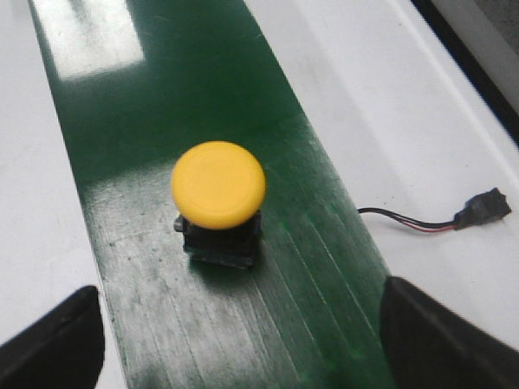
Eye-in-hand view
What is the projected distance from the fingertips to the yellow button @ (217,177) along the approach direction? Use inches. The yellow button @ (217,177) is 2.3 in ahead.
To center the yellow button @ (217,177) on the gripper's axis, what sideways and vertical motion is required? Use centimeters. It's 1.2 cm left and 2.1 cm up in the gripper's frame.
